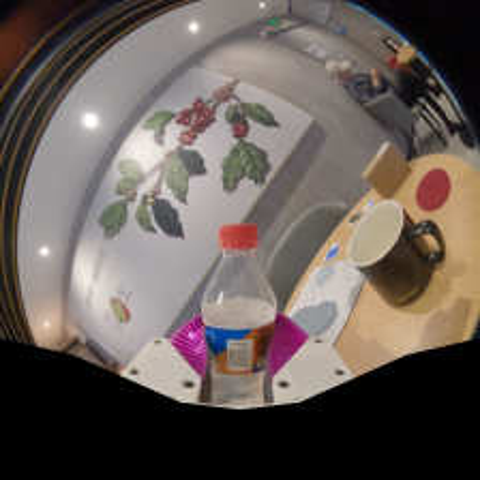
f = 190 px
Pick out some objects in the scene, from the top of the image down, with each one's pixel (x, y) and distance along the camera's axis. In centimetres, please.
1. wooden block: [388, 168]; 26.1 cm
2. gray chair: [309, 232]; 106.5 cm
3. white printed paper: [322, 309]; 32.4 cm

